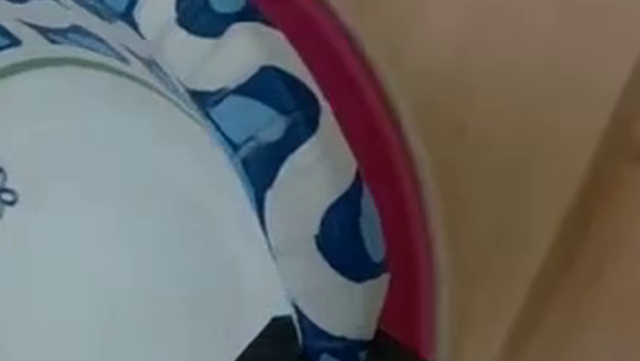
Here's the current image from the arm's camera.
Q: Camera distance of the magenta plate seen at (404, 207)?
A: about 13.8 cm
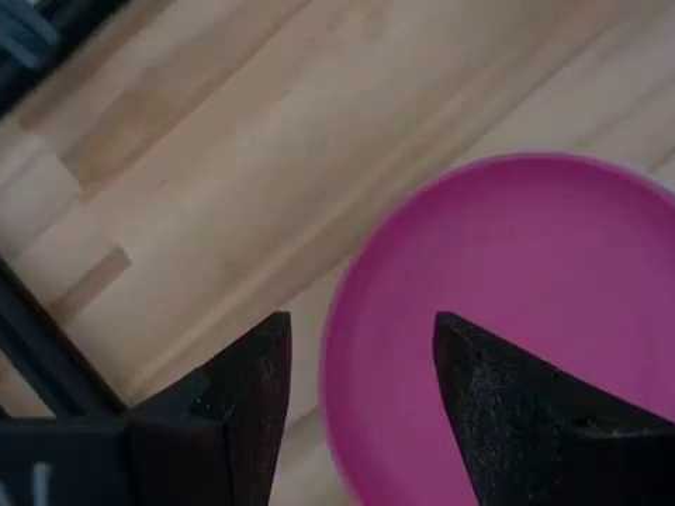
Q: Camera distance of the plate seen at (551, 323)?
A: about 23.1 cm
